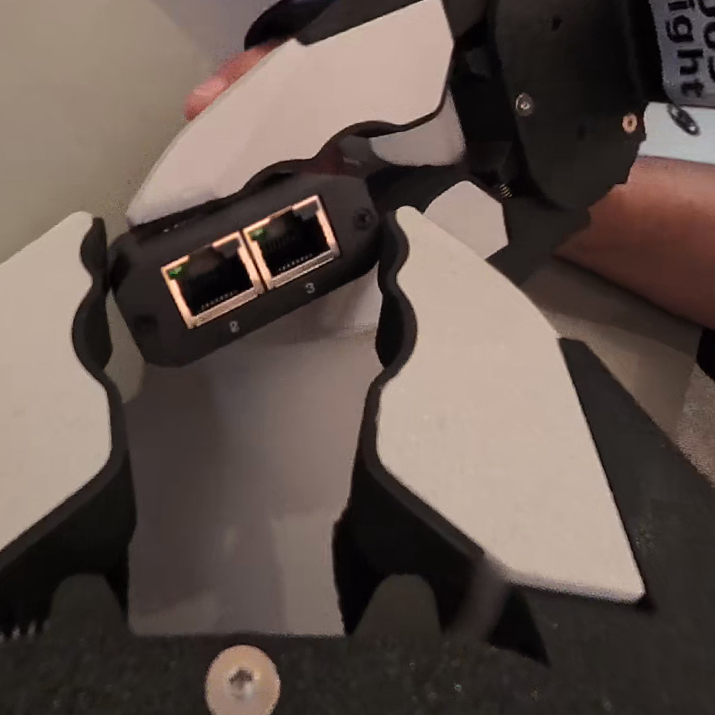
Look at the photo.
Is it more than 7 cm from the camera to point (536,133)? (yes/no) yes
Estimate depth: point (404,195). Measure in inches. 6.3
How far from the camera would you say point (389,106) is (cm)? 14.4
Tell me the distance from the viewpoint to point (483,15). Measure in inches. 6.0
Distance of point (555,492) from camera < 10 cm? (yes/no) yes
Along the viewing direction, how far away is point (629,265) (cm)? 34.3
